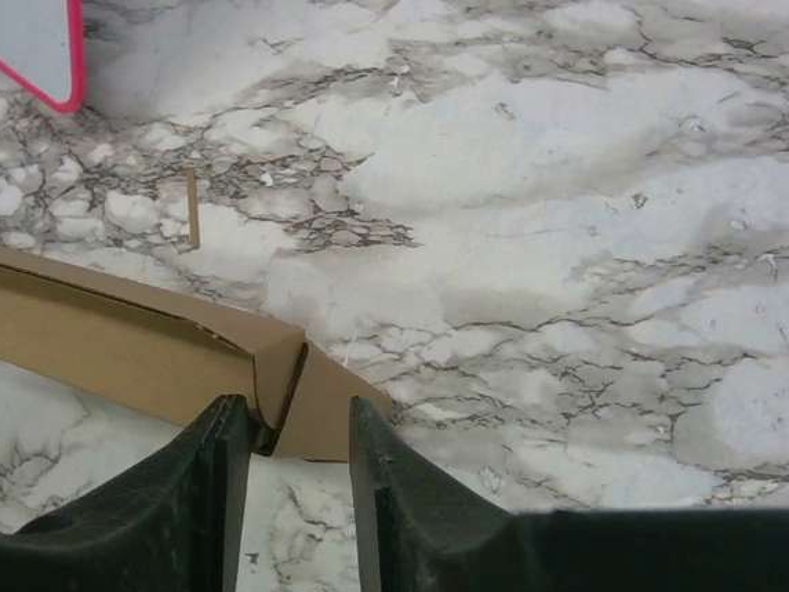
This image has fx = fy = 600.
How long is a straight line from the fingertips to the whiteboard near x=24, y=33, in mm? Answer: Distance is 304 mm.
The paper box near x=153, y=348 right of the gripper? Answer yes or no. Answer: No
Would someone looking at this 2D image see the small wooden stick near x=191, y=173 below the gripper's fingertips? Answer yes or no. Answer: No.
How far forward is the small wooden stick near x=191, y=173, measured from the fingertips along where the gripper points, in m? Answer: About 0.208 m.
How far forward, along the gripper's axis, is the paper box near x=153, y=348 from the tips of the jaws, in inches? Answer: The paper box near x=153, y=348 is 1.0 in ahead.
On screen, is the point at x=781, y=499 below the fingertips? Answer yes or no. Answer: Yes.
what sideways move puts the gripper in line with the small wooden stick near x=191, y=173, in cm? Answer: Maybe 6.7 cm left.
